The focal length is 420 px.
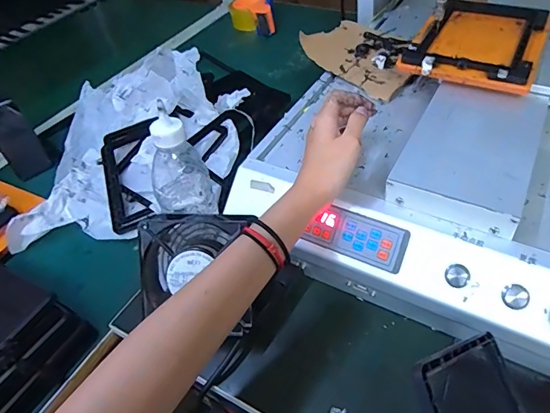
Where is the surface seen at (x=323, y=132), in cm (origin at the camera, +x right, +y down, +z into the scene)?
(4.8, -7.2, 39.9)

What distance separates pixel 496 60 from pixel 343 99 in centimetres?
20.5

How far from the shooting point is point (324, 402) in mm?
412

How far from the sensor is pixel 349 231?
16.36 inches

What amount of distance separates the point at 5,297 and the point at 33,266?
119 millimetres

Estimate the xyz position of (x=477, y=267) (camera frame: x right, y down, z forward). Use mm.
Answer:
(181, 54, 362)

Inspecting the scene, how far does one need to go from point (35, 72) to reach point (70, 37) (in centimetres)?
14.4

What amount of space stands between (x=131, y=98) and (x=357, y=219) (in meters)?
0.442

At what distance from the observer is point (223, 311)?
343mm

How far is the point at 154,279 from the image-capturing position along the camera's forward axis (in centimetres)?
46.2

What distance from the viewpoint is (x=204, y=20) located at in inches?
43.23

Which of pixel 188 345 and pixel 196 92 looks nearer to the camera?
pixel 188 345

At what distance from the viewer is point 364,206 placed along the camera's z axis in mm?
416

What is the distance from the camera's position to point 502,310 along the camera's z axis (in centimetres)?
35.3

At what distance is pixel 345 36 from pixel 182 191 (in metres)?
0.348

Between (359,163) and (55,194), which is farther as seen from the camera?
(55,194)

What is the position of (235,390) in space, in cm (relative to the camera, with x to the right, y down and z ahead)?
(-3.8, 18.2, 43.4)

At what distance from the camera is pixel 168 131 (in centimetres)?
42.0

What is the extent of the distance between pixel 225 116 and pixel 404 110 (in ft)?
0.951

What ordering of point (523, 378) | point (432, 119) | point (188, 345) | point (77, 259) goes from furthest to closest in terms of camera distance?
1. point (77, 259)
2. point (432, 119)
3. point (523, 378)
4. point (188, 345)

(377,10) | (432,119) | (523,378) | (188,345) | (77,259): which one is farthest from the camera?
(377,10)

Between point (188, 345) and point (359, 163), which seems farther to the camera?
point (359, 163)

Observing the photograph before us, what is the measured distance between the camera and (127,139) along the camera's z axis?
0.680 metres
